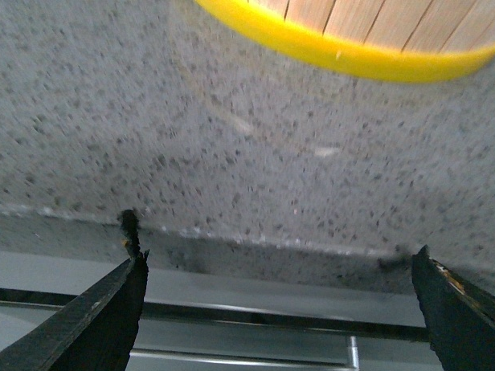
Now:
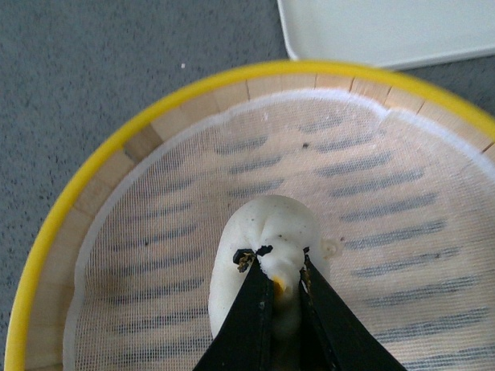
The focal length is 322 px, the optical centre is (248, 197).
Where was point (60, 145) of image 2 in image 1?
out of view
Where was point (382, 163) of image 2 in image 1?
out of view
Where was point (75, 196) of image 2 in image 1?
out of view
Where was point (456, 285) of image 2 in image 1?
out of view
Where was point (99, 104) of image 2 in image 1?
out of view
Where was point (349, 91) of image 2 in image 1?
out of view
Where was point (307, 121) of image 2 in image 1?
out of view
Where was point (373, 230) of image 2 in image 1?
out of view
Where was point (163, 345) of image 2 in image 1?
out of view
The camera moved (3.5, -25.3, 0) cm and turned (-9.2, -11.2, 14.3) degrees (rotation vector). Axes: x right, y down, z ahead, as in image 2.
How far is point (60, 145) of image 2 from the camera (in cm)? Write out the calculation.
In image 1: out of view, so can't triangulate
Depth ≈ 23.1 cm
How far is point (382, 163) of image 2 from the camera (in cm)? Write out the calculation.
In image 1: out of view, so can't triangulate
Depth ≈ 16.3 cm
